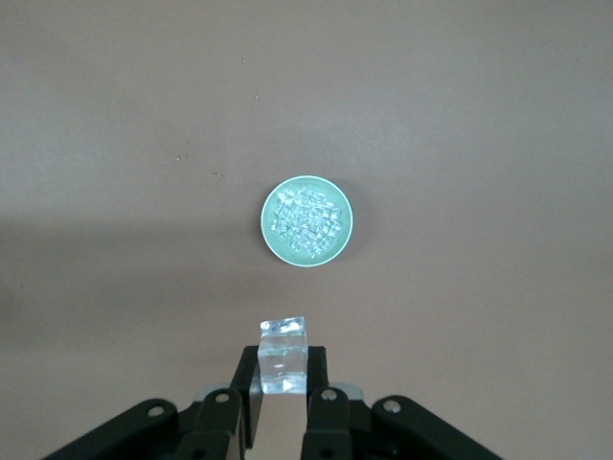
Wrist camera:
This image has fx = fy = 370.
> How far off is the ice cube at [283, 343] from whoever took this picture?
In camera coordinates, the ice cube at [283, 343] has a depth of 151 millimeters.
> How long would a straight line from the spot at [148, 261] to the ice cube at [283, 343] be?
The estimated distance from the ice cube at [283, 343] to the spot at [148, 261] is 512 millimeters.
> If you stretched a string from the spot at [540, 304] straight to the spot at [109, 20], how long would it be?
The actual distance between the spot at [540, 304] and the spot at [109, 20] is close to 820 millimeters.
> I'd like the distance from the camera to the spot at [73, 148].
Looking through the camera, the spot at [73, 148] is about 571 millimeters away.
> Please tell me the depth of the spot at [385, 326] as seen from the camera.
The spot at [385, 326] has a depth from the camera of 623 millimeters.
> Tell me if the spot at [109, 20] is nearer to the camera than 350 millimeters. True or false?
false
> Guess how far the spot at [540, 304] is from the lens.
From where the picture was taken, the spot at [540, 304] is about 623 millimeters away.
